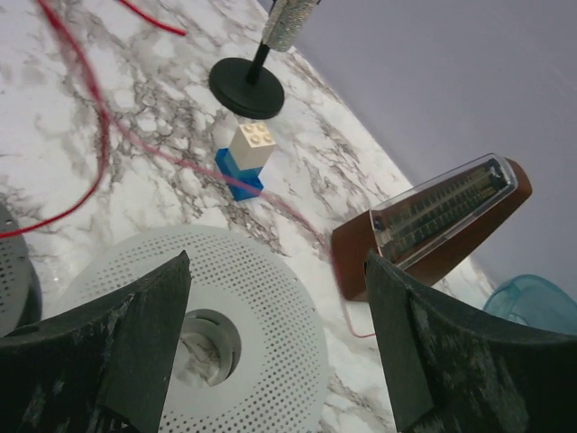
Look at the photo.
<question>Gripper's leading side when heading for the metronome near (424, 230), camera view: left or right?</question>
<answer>Right</answer>
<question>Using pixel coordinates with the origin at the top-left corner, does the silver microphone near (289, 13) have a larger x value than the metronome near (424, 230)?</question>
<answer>No</answer>
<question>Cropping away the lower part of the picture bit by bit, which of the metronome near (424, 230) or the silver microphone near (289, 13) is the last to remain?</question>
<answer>The silver microphone</answer>
